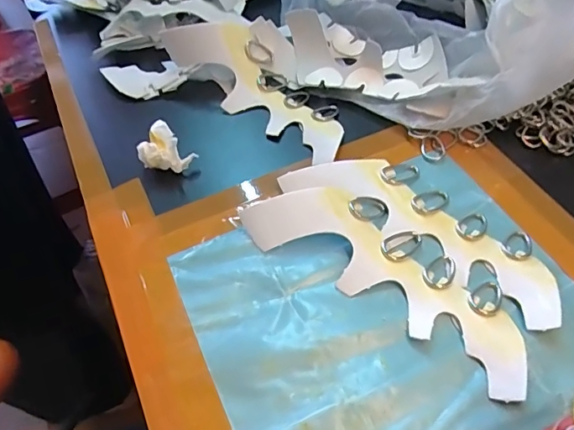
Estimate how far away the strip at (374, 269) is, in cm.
33.0
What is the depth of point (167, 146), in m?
0.386
